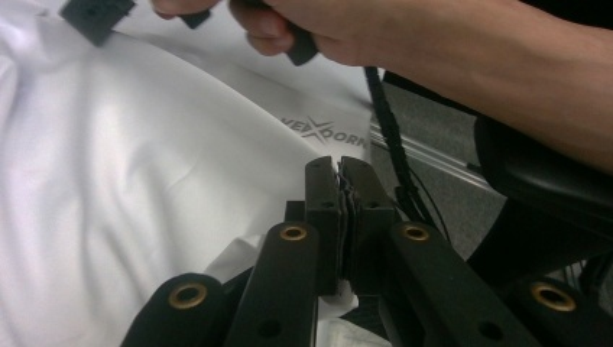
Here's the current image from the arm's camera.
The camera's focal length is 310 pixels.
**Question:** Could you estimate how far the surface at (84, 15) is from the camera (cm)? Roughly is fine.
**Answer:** Depth: 18 cm.

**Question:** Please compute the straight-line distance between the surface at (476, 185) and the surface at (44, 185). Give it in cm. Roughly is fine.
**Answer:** My estimate is 121 cm.

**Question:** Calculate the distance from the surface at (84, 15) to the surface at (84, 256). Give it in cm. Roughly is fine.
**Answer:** Close to 14 cm.

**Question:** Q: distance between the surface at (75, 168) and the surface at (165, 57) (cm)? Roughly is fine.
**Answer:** Roughly 11 cm in a straight line.

